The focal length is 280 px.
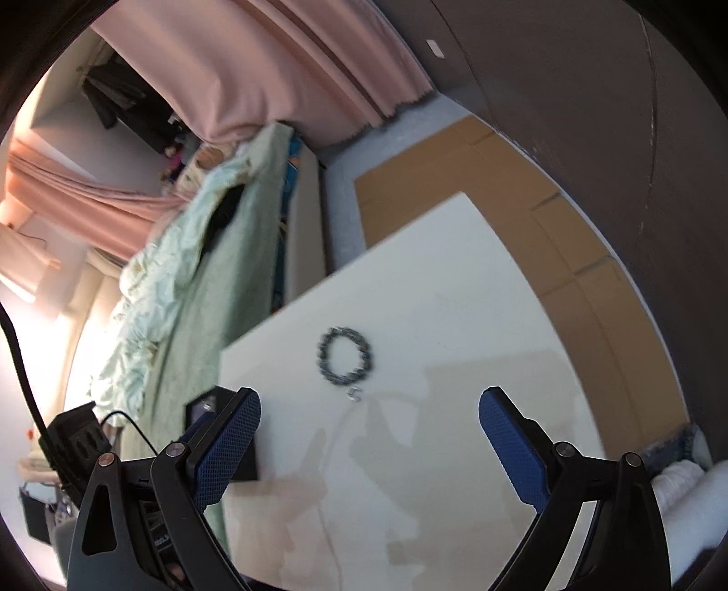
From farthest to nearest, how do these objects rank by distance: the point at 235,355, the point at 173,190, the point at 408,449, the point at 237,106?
the point at 173,190 → the point at 237,106 → the point at 235,355 → the point at 408,449

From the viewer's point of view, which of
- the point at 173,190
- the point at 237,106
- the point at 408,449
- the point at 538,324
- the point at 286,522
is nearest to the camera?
the point at 538,324

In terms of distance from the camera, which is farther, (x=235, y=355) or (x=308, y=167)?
(x=308, y=167)

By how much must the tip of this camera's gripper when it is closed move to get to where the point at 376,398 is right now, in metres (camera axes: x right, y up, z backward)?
(0.006, -0.038, -0.107)

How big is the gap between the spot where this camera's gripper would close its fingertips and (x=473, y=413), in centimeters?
9.9

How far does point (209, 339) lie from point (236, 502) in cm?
31.8

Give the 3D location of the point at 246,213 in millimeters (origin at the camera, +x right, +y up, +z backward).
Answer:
(-336, 277, -693)

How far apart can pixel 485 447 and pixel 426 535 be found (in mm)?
85

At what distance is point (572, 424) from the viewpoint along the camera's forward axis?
0.135 meters

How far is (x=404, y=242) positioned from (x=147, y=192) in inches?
90.47

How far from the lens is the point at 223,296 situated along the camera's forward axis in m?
0.534

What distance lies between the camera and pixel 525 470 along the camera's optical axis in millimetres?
68

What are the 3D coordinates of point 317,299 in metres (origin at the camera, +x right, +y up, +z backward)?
(-0.060, 0.016, -0.333)

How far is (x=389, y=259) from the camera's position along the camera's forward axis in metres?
0.289

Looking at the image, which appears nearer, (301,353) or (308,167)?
(301,353)

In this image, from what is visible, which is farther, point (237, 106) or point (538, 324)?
point (237, 106)

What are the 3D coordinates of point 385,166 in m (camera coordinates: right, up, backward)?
(0.078, 0.672, -1.161)

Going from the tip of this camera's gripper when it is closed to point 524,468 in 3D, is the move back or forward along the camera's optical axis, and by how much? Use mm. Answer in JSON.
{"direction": "back", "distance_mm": 61}

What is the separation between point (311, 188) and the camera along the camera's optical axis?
1127 mm

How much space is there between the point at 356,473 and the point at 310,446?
0.201 ft

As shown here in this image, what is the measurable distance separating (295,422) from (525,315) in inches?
9.67

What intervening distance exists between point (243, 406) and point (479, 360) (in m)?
0.165

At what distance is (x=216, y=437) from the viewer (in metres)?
0.076

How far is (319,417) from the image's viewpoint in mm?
263

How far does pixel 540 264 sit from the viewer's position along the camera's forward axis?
1.978 feet

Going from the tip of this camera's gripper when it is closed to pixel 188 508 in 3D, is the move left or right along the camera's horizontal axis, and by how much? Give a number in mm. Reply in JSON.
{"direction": "left", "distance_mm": 45}

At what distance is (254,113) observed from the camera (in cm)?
110.2
